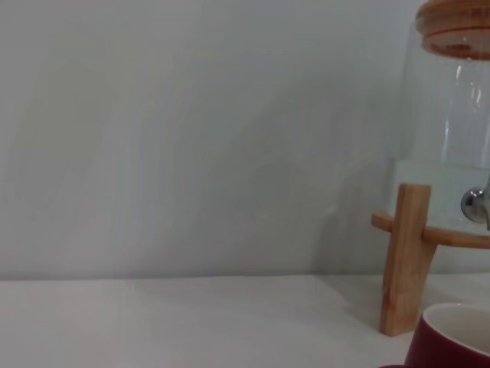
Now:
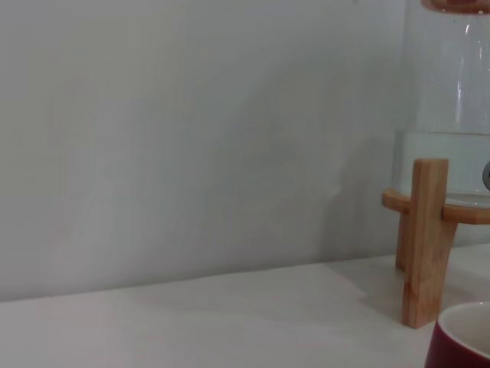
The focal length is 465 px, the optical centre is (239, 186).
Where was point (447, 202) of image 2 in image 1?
[428, 224]
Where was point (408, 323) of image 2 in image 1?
[385, 331]
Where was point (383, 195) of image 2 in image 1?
[373, 215]
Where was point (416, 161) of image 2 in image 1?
[400, 185]
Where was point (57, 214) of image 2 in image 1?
[76, 205]
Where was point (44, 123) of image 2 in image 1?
[74, 123]
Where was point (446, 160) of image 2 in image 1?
[429, 186]
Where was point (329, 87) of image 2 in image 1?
[333, 114]
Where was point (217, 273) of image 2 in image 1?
[215, 274]
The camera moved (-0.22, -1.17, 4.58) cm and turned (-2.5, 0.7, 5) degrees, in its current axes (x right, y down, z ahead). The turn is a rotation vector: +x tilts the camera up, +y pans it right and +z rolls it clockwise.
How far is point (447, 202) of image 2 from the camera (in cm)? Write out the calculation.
Same point in image 1: (428, 224)
Lens distortion: small
Without the rotation = (428, 224) rotated by (2.5, -0.7, -5) degrees = (423, 187)
Shift in x = 423 − 447 = -24 px
Pixels from centre = 423 − 239 = 184 px
Depth = (focal length × move right − pixels from centre × move ahead) ÷ shift = (465 × (-0.22) − 184 × 4.58) ÷ (-24) = (-102.3 − 842.72) ÷ (-24) = -945.02 ÷ (-24) = 39.4 cm
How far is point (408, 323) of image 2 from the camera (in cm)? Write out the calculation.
Same point in image 1: (385, 331)
Lens distortion: small
Without the rotation = (385, 331) rotated by (2.5, -0.7, -5) degrees = (388, 296)
Shift in y = 296 − 323 = -27 px
Pixels from centre = 296 − 186 = 110 px
Depth = (focal length × move down − pixels from centre × move ahead) ÷ shift = (465 × (-1.17) − 110 × 4.58) ÷ (-27) = (-544.05 − 503.8) ÷ (-27) = -1047.85 ÷ (-27) = 38.8 cm
